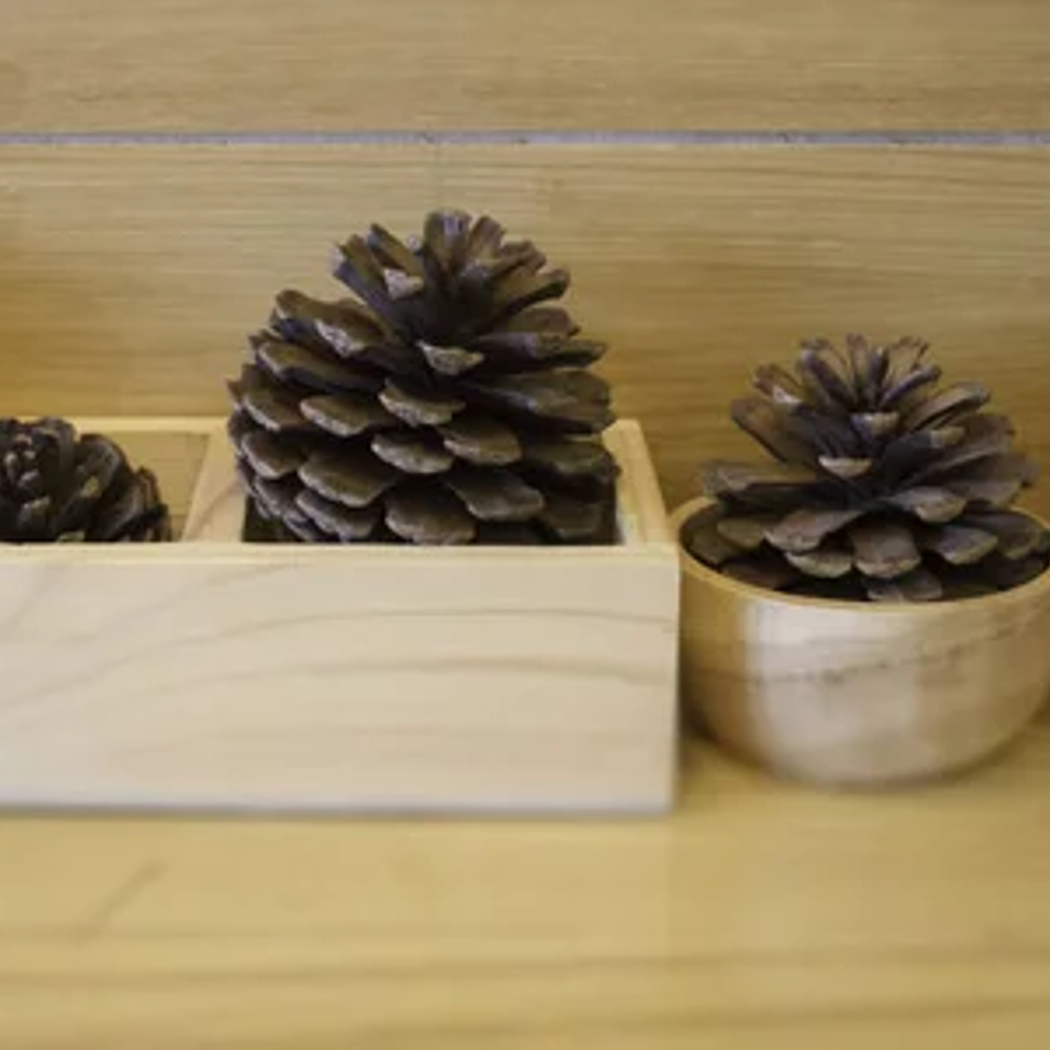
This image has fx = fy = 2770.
Operator: Looking at the picture, what's the actual width of the large pine cone at column 428, row 400?
A. 0.082 metres
B. 0.175 metres
Robot: A.
Operator: How far does the camera sit from the round wooden bowl at column 869, row 673?
A. 0.604 metres
B. 0.340 metres
Robot: A.
